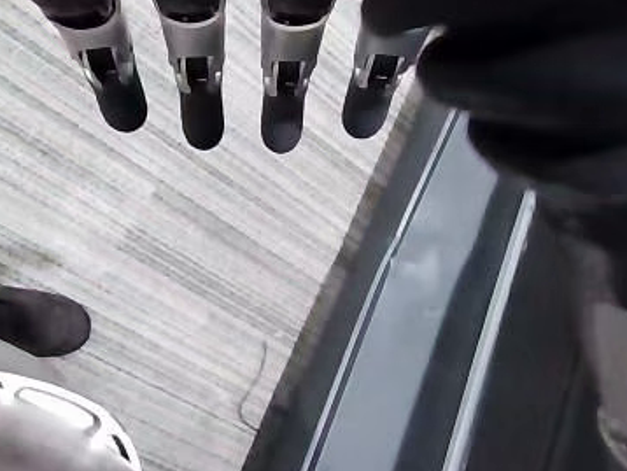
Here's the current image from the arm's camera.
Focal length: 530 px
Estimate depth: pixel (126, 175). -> 599 millimeters or so.
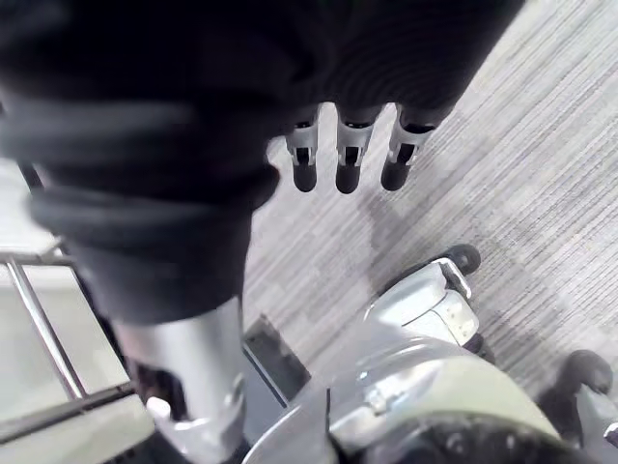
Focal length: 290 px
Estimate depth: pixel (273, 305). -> 714 millimeters or so.
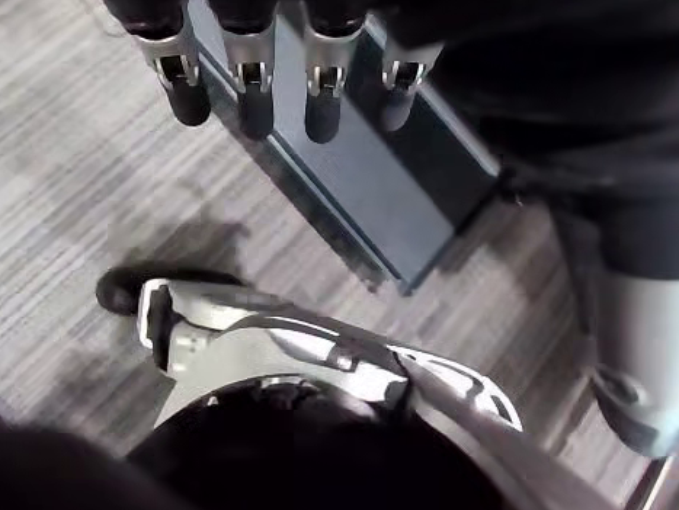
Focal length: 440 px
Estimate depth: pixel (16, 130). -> 503 millimeters or so.
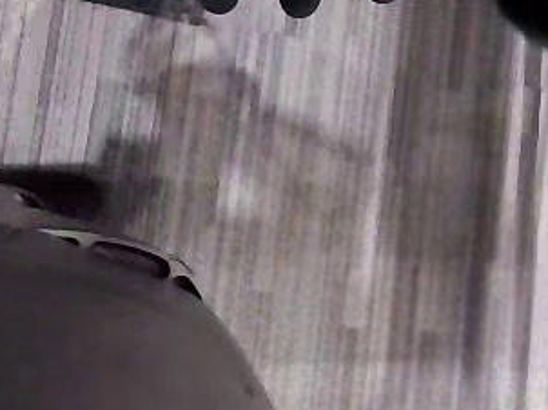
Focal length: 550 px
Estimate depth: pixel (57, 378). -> 125 millimeters or so.
